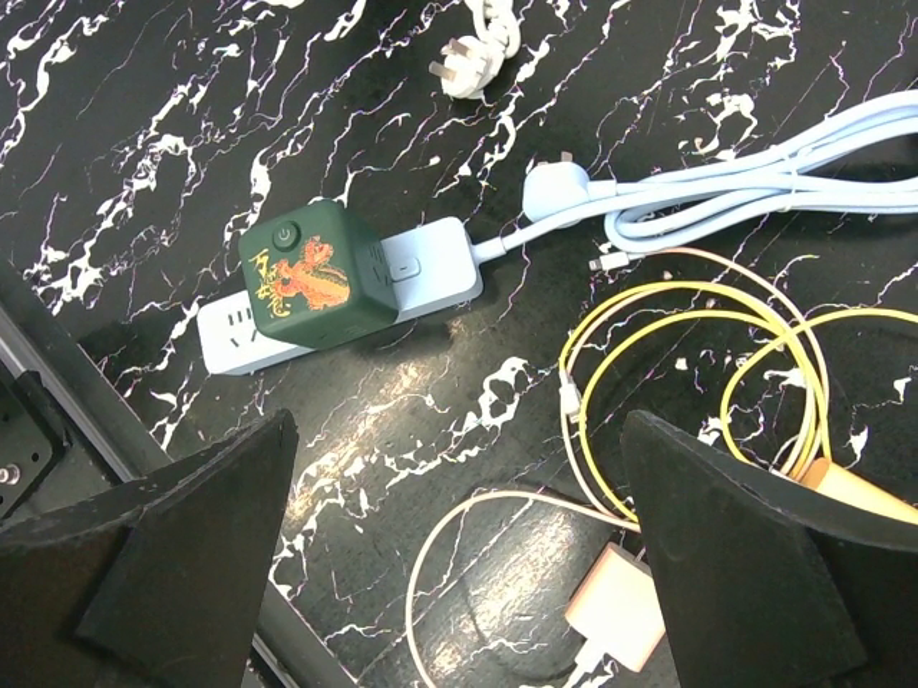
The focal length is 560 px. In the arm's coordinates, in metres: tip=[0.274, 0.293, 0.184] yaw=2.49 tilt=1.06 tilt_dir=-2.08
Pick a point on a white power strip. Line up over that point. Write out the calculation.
White power strip: pixel (435, 271)
Where the gripper would land: (535, 436)
Error right in the picture ~ -0.048 m
Error up in the picture ~ 0.089 m
Picture right, in the arm's axes = (cos(yaw), sin(yaw)) = (cos(2.49), sin(2.49)) = (-0.795, 0.606)
Picture up, in the arm's axes = (-sin(yaw), cos(yaw)) = (-0.606, -0.795)
Move = error right * picture right + error up * picture up = -0.048 * (-0.795, 0.606) + 0.089 * (-0.606, -0.795) = (-0.016, -0.100) m
New position = tip + move = (0.274, 0.293) + (-0.016, -0.100) = (0.258, 0.193) m
Distance to move = sqrt((-0.016)**2 + (-0.100)**2) = 0.101 m
Lined up before the move (within 0.02 m)? 0.101 >= 0.02, so no
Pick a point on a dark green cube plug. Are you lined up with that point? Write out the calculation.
Dark green cube plug: pixel (313, 261)
Where the gripper would land: (535, 436)
Error right in the picture ~ -0.090 m
Error up in the picture ~ 0.080 m
Picture right, in the arm's axes = (cos(yaw), sin(yaw)) = (cos(2.49), sin(2.49)) = (-0.795, 0.606)
Picture up, in the arm's axes = (-sin(yaw), cos(yaw)) = (-0.606, -0.795)
Move = error right * picture right + error up * picture up = -0.090 * (-0.795, 0.606) + 0.080 * (-0.606, -0.795) = (0.023, -0.118) m
New position = tip + move = (0.274, 0.293) + (0.023, -0.118) = (0.297, 0.175) m
Distance to move = sqrt(0.023**2 + (-0.118)**2) = 0.120 m
Lined up (within 0.02 m)? 0.120 >= 0.02, so no
